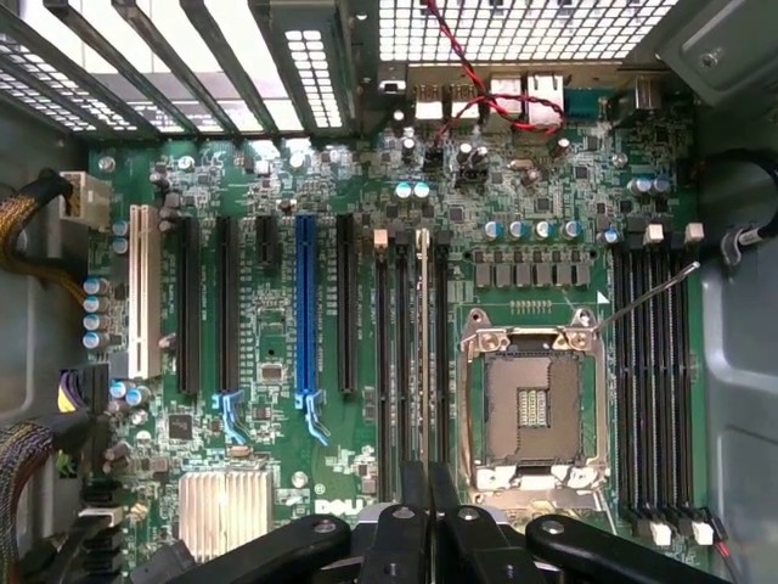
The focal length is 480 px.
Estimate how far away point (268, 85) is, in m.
0.199
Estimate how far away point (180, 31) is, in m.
0.161
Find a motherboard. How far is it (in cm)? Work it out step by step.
Pixel: (317, 315)
Opposite edges: (90, 353), (700, 337)
Apparent size = sqrt((700 - 90)^2 + (353 - 337)^2) = 610 px
Actual size: about 31.9 cm
Depth = focal length * actual size / apparent size = 480 * 31.9 / 610 = 25.1 cm
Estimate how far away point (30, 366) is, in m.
0.218
